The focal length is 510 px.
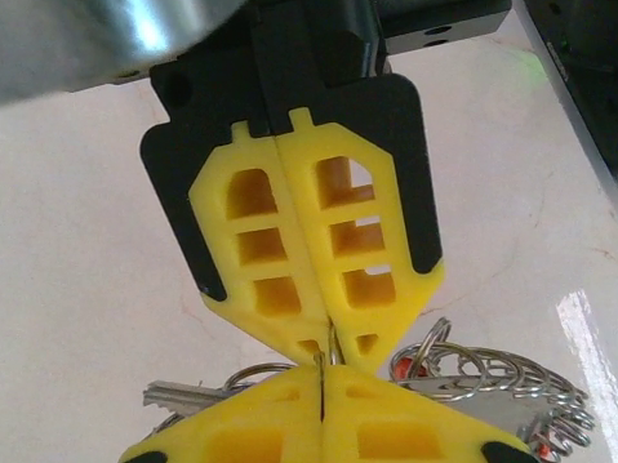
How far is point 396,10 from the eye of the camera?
10.9cm

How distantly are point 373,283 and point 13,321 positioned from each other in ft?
1.013

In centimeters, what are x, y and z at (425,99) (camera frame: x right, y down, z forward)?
(8.7, -9.9, 37.4)

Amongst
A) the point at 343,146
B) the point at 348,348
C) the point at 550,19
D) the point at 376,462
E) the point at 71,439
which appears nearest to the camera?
the point at 376,462

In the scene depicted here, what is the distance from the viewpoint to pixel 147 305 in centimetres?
32.3

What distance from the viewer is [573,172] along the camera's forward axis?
1.047 ft

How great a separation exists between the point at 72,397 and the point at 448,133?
29.2 cm

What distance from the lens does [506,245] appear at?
0.987 ft

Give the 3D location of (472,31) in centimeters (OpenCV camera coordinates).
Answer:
(4.1, -5.0, 12.4)

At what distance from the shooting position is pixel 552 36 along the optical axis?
38.0cm

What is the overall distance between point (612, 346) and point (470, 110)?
0.183 meters

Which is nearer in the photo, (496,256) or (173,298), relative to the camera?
(496,256)

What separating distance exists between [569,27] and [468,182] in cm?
14.2

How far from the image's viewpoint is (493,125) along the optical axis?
35.1cm

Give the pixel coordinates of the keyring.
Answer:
(423, 357)

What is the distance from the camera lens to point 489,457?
6.2cm

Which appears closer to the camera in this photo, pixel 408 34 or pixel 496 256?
pixel 408 34

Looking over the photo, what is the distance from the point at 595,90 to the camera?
0.340 metres

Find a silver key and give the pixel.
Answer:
(189,396)
